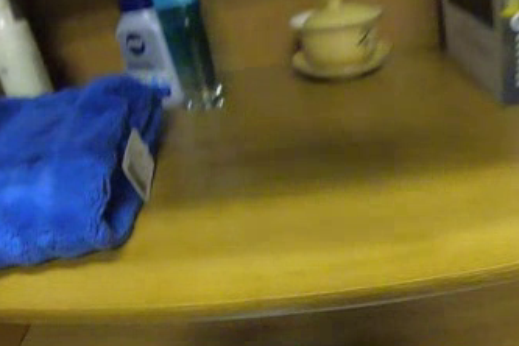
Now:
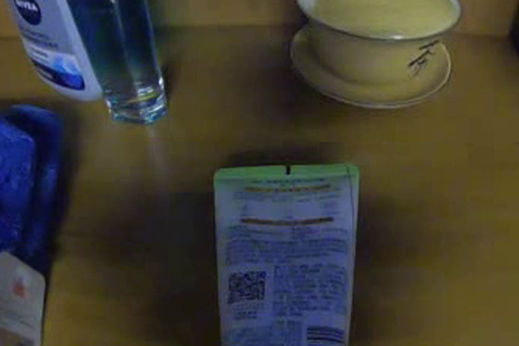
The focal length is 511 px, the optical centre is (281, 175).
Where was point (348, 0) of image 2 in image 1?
[316, 17]
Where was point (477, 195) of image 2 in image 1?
[415, 101]
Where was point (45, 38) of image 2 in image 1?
[147, 63]
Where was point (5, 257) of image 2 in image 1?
[135, 135]
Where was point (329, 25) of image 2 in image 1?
[308, 30]
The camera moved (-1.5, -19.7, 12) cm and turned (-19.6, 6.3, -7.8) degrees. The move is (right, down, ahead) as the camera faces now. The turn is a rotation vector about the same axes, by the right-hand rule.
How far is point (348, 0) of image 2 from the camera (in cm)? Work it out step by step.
Same point in image 1: (316, 17)
Lens distortion: too large to triangulate
Estimated depth ≈ 24.0 cm
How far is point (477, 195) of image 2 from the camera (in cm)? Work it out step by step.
Same point in image 1: (415, 101)
Lens distortion: too large to triangulate
Estimated depth ≈ 24.1 cm
